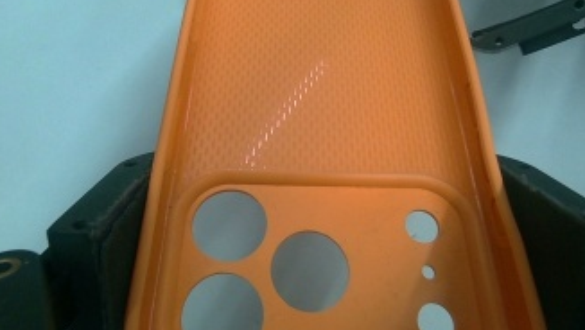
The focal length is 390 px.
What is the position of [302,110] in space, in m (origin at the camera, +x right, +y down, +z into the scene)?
(0.003, -0.015, 0.105)

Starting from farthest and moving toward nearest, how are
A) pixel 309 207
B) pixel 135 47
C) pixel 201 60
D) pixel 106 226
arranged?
pixel 135 47, pixel 201 60, pixel 309 207, pixel 106 226

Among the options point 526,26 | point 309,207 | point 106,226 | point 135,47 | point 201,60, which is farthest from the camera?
point 135,47

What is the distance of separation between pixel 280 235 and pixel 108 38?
16.4 cm

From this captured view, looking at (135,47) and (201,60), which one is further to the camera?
(135,47)

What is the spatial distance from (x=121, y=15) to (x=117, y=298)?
0.585 ft

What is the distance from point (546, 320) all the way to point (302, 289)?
0.304 ft

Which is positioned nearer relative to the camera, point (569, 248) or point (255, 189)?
point (569, 248)

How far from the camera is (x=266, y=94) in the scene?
10.7 cm

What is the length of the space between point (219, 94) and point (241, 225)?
0.073 m

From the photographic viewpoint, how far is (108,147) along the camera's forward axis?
0.173 meters

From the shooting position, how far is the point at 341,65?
4.61 inches

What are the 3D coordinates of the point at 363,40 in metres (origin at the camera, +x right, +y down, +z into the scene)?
(0.023, -0.040, 0.124)

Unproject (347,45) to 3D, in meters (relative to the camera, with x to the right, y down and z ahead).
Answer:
(0.017, -0.038, 0.122)

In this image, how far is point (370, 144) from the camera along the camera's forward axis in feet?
0.327

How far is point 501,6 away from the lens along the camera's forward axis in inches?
8.79

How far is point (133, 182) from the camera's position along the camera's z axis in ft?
0.260

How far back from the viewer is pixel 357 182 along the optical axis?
95mm

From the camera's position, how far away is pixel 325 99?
0.354 feet

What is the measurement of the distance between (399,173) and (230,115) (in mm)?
45

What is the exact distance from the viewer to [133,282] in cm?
7.6

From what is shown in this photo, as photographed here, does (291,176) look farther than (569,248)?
Yes

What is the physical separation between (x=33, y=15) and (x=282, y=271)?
18.6 cm
